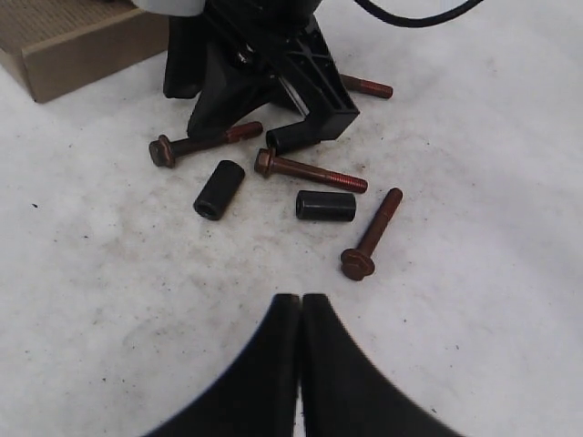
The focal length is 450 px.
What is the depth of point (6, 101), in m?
0.27
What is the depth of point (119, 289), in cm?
23.0
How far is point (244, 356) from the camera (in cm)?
8.4
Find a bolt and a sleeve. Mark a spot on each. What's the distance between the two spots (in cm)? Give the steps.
Bolt: pixel (371, 234), depth ≈ 26.9 cm
Sleeve: pixel (324, 204), depth ≈ 26.7 cm
Difference across the image ≈ 3.3 cm
Depth difference = 26.9 - 26.7 = 0.2 cm
Distance = √(difference across the image² + depth difference²) = √(3.3² + 0.2²) = 3.3 cm
